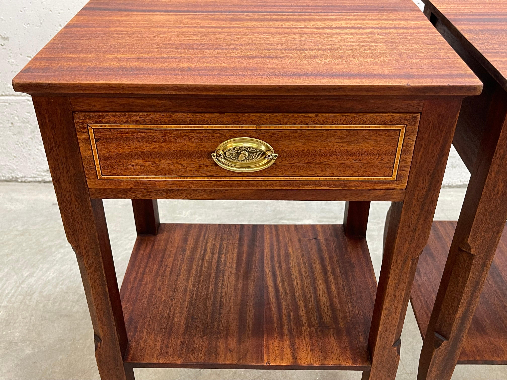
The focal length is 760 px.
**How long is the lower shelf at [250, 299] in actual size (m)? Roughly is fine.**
I'd guess 0.37 m.

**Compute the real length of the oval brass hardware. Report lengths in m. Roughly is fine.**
Probably 0.07 m.

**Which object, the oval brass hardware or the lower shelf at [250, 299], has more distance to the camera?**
The lower shelf is further.

